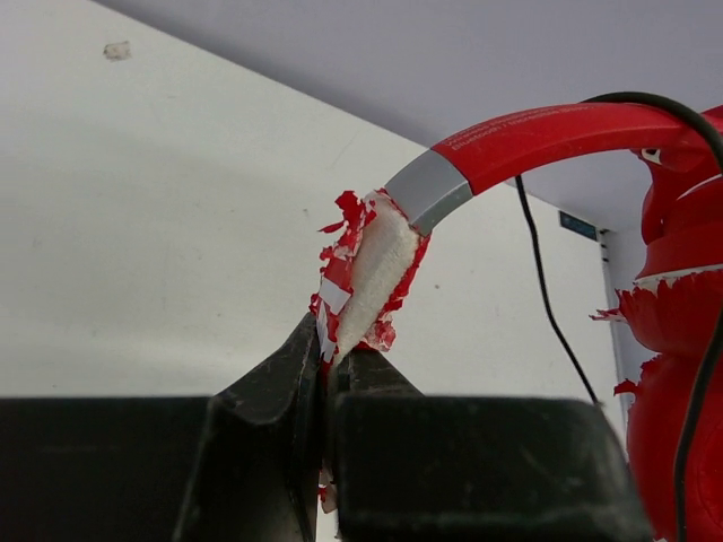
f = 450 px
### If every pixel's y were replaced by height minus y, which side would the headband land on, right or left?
right

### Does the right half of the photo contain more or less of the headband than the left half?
more

